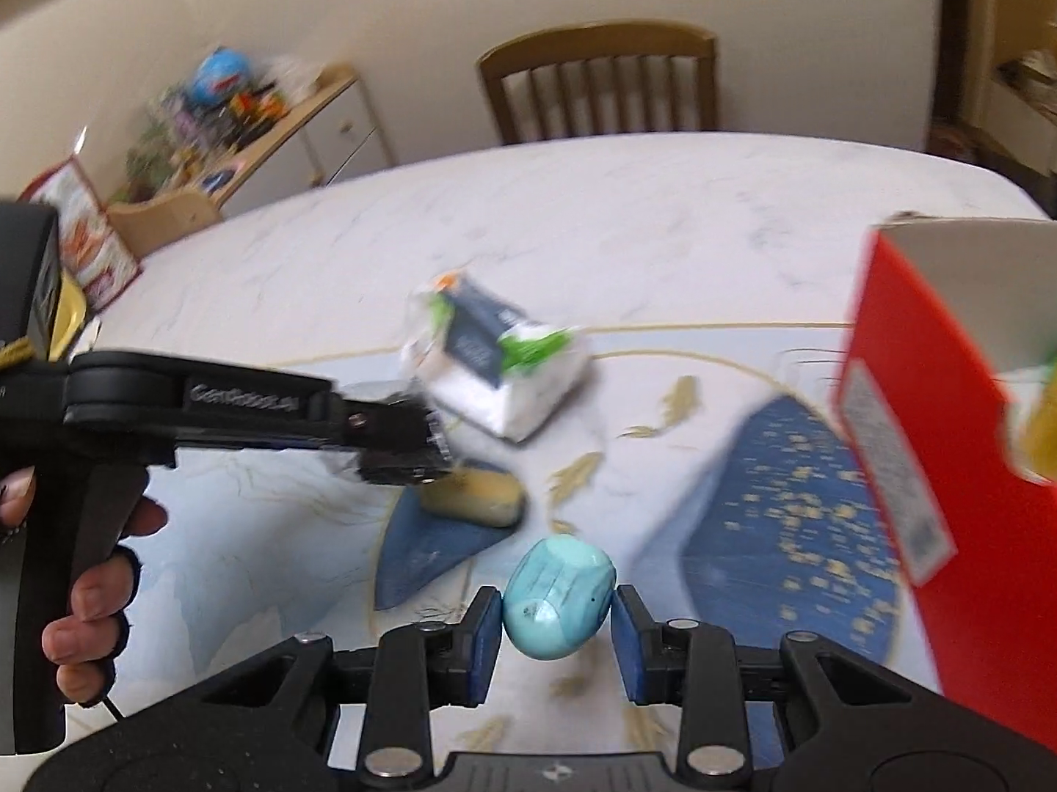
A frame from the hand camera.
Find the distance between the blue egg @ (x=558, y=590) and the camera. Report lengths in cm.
About 12.5 centimeters.
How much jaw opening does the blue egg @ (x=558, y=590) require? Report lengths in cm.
2.4 centimeters or so.
